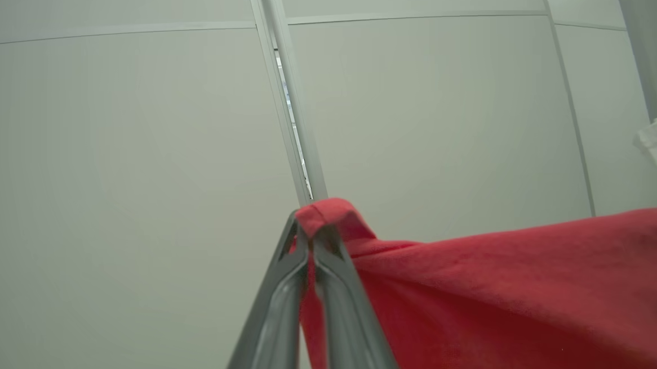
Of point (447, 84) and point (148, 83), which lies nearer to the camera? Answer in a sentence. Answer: When point (447, 84) and point (148, 83) are compared by distance to the camera, the closer is point (148, 83).
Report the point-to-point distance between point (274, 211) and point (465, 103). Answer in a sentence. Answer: The actual distance between point (274, 211) and point (465, 103) is close to 68.8 cm.
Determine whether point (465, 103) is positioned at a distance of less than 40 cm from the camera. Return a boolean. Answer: False
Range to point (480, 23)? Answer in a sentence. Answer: From where the picture was taken, point (480, 23) is about 95.3 cm away.
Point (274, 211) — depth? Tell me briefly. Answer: From the lens, point (274, 211) is about 64.7 cm away.
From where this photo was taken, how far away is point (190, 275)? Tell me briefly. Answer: The depth of point (190, 275) is 55.9 cm.
